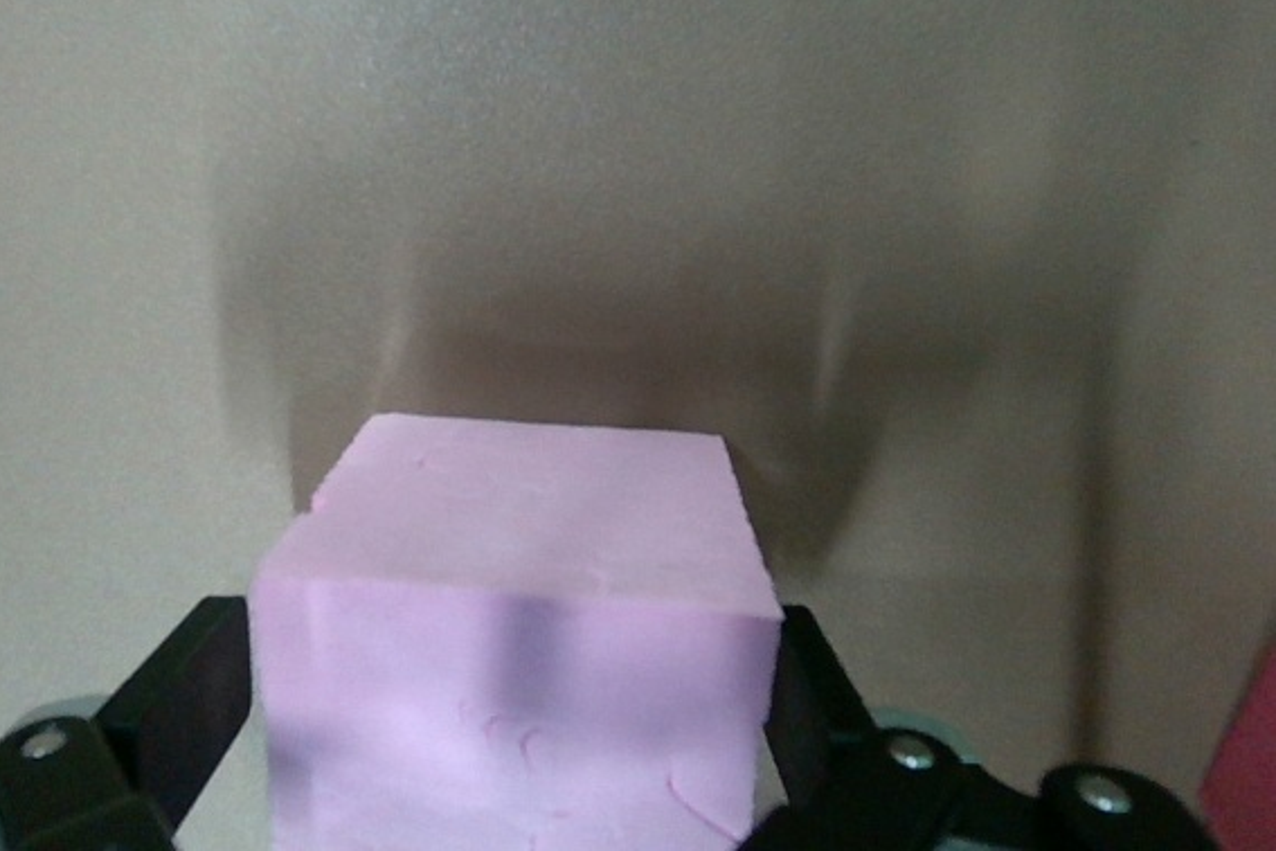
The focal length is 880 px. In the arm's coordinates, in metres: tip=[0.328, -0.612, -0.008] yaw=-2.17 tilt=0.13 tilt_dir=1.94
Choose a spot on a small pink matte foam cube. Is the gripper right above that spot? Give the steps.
Small pink matte foam cube: pixel (518, 620)
Where the gripper would land: (510, 641)
Error right in the image ~ 0.009 m
Error up in the image ~ 0.035 m
Image right, in the arm's axes = (cos(yaw), sin(yaw)) = (cos(-2.17), sin(-2.17)) = (-0.564, -0.826)
Image up, in the arm's axes = (-sin(yaw), cos(yaw)) = (0.826, -0.564)
Move = error right * image right + error up * image up = 0.009 * (-0.564, -0.826) + 0.035 * (0.826, -0.564) = (0.024, -0.027) m
Goal = tip + move = (0.328, -0.612) + (0.024, -0.027) = (0.352, -0.639) m
Distance to move = sqrt(0.024**2 + (-0.027)**2) = 0.036 m
Lined up (within 0.02 m)? 0.036 >= 0.02, so no
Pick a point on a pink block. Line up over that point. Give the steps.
Pink block: pixel (1238, 793)
Where the gripper would land: (510, 641)
Error right in the image ~ 0.131 m
Error up in the image ~ -0.022 m
Image right, in the arm's axes = (cos(yaw), sin(yaw)) = (cos(-2.17), sin(-2.17)) = (-0.564, -0.826)
Image up, in the arm's axes = (-sin(yaw), cos(yaw)) = (0.826, -0.564)
Move = error right * image right + error up * image up = 0.131 * (-0.564, -0.826) + (-0.022) * (0.826, -0.564) = (-0.092, -0.096) m
Goal = tip + move = (0.328, -0.612) + (-0.092, -0.096) = (0.236, -0.708) m
Distance to move = sqrt((-0.092)**2 + (-0.096)**2) = 0.133 m
Lined up to begin with (within 0.02 m)? 0.133 >= 0.02, so no
